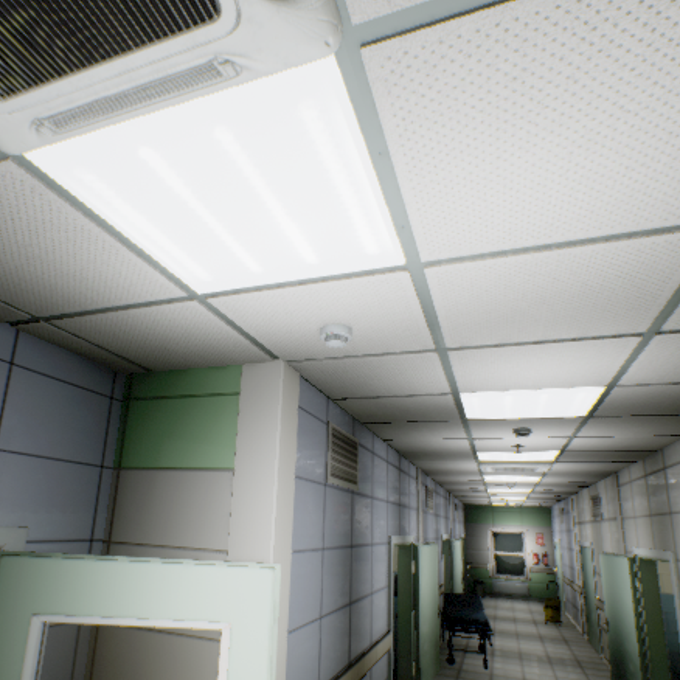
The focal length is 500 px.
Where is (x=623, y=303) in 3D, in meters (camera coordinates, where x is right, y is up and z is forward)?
(1.22, 0.14, 2.33)

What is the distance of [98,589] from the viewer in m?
2.33

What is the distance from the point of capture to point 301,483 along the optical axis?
11.0ft

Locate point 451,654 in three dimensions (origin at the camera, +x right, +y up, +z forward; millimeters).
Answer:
(1948, -5586, 8457)

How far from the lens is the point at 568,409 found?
4.18m

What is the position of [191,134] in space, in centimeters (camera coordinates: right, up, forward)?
(-41, 54, 137)

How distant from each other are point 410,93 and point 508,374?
2415 millimetres

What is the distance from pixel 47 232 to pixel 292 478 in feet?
6.63

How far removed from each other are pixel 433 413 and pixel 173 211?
3304 millimetres

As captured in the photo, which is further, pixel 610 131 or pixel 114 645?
pixel 114 645

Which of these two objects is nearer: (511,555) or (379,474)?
(379,474)

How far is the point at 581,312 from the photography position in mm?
2429

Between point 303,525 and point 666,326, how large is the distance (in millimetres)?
2374

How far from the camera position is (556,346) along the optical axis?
2.85 m

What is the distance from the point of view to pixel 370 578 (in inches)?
194

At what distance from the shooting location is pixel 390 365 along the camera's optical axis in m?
3.21

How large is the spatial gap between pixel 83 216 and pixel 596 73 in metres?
1.54

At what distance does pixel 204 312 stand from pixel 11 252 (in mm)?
862

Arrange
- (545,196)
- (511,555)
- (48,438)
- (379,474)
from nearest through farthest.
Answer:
(545,196) → (48,438) → (379,474) → (511,555)

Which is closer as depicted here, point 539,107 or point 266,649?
point 539,107

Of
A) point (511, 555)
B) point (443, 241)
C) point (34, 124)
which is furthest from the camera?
point (511, 555)

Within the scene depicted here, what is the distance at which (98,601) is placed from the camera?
2.31 meters

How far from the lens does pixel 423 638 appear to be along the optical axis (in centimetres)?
710
